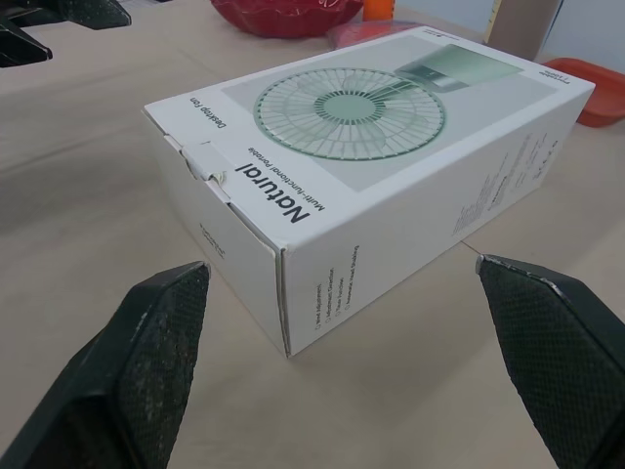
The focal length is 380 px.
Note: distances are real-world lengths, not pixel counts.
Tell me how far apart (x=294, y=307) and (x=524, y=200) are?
230 mm

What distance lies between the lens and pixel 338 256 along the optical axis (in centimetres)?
17.5

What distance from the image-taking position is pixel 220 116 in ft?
0.72

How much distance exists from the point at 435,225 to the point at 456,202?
1.9cm

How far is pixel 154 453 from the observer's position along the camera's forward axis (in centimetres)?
6.5

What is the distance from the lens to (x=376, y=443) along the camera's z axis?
183mm

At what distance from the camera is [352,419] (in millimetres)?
192

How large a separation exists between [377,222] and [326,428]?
0.341ft

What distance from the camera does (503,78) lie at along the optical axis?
25.5cm

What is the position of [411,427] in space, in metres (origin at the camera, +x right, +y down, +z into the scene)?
(0.048, 0.093, 0.186)

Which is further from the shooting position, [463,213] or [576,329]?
[463,213]

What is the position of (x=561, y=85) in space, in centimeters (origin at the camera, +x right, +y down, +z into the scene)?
(16.4, -10.0, 25.1)

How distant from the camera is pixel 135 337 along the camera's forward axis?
61mm

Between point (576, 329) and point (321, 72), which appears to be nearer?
point (576, 329)

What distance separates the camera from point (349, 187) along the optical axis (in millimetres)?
175

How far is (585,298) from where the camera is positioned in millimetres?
68

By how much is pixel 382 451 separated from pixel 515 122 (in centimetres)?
19.0

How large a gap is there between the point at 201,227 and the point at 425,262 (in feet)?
0.47

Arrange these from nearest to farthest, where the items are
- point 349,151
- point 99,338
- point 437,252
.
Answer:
point 99,338, point 349,151, point 437,252

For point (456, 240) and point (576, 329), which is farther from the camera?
point (456, 240)

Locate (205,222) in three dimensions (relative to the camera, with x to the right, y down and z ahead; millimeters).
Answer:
(-62, -8, 220)

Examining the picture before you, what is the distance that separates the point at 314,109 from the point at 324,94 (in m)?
0.02

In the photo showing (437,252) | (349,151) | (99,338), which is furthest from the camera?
(437,252)
